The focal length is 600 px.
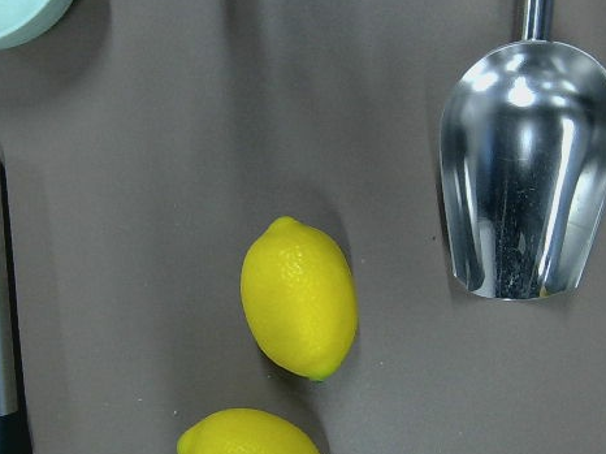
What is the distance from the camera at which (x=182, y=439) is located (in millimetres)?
344

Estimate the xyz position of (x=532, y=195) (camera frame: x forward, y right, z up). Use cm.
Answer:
(34.4, 12.9, 1.8)

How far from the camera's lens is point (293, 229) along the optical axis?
13.19 inches

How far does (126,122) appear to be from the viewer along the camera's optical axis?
0.392 meters

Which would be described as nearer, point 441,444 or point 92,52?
point 441,444

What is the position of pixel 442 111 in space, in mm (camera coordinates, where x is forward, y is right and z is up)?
(375, 87, 72)

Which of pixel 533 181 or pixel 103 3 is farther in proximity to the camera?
pixel 103 3

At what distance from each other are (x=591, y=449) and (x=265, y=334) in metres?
0.205

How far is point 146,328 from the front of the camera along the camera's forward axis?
1.268ft

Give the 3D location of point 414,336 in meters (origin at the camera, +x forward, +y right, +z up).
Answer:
(0.373, 0.068, -0.067)

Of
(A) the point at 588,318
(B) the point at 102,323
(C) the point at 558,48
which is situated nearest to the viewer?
(C) the point at 558,48

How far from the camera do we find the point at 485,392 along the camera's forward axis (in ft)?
1.209

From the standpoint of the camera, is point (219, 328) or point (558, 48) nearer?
point (558, 48)

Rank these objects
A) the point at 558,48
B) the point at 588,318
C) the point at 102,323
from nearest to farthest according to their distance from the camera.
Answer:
the point at 558,48, the point at 588,318, the point at 102,323

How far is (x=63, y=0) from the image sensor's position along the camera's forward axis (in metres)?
0.363

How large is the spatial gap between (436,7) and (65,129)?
0.254m

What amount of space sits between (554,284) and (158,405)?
0.252 meters

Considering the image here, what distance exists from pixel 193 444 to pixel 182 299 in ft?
0.299

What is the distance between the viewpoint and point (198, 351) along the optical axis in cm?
38.3

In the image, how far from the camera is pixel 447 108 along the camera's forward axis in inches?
13.52

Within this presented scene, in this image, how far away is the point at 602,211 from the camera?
1.200ft

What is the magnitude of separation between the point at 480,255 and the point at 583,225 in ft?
0.190

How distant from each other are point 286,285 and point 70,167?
0.586ft
